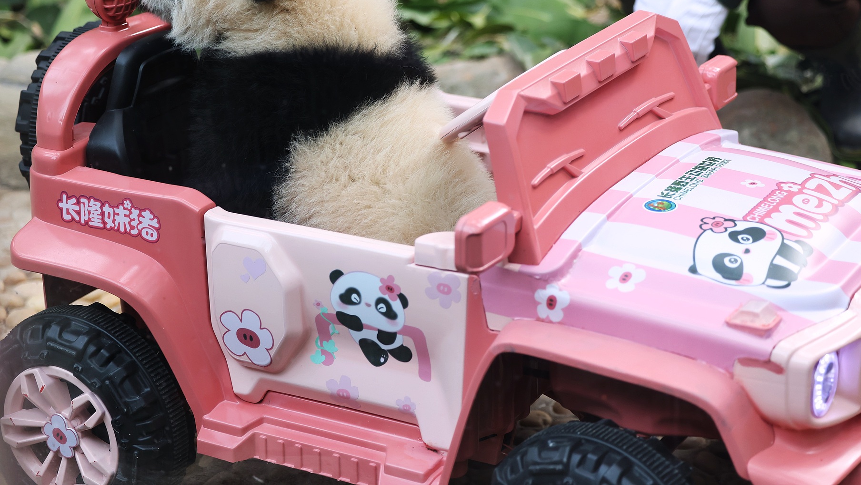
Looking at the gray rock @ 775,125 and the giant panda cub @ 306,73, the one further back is the gray rock.
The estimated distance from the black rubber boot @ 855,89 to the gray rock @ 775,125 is sixteen centimetres.
